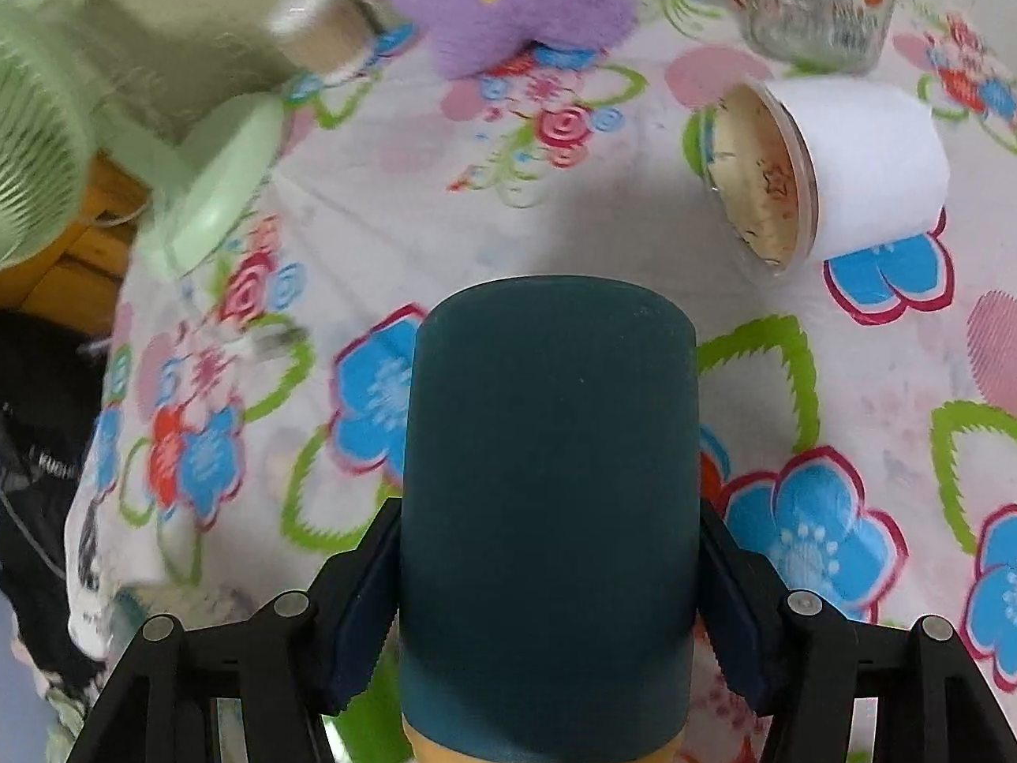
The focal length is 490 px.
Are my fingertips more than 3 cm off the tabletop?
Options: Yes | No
Yes
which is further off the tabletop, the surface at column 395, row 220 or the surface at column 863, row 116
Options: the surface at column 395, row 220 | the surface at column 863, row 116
the surface at column 863, row 116
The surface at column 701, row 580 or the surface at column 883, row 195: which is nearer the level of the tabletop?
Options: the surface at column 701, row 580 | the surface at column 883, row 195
the surface at column 883, row 195
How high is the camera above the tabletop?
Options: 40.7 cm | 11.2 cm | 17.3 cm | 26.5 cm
17.3 cm
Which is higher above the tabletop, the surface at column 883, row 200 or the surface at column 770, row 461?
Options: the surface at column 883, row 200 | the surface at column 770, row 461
the surface at column 883, row 200
